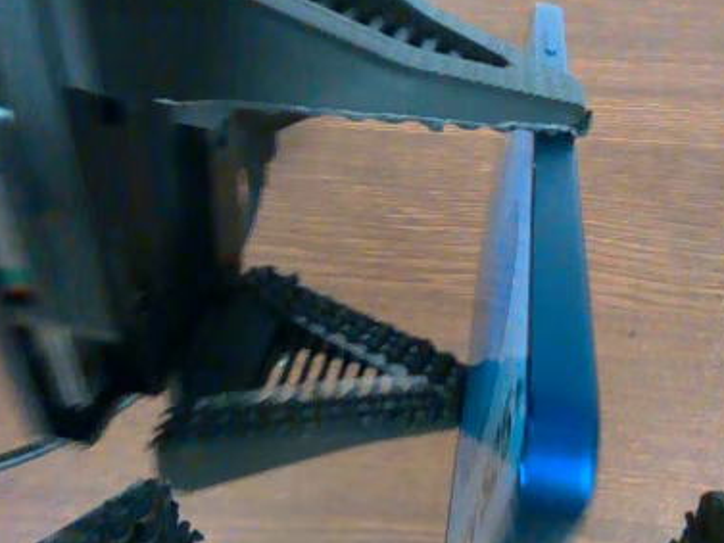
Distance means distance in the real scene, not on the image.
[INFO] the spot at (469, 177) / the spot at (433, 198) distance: 2.7 centimeters
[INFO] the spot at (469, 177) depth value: 38.7 centimeters
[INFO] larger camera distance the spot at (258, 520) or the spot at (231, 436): the spot at (258, 520)
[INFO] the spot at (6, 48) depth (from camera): 8.9 centimeters
